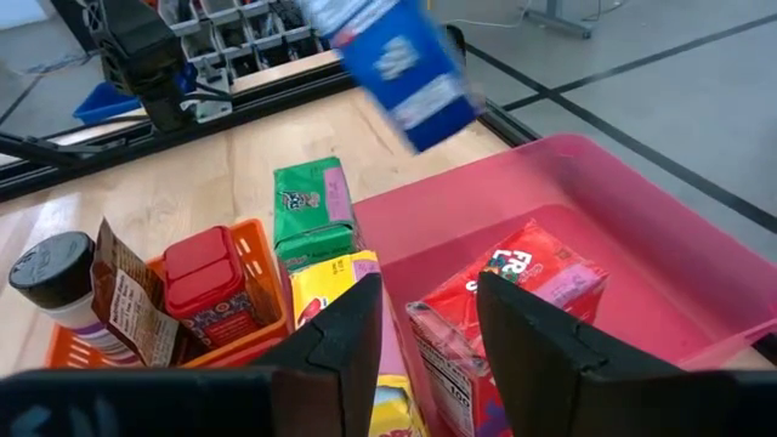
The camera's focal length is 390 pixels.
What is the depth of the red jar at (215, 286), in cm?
22.0
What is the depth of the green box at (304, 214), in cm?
20.5
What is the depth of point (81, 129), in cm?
63.5
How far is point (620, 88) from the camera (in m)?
1.96
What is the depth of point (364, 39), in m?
0.17
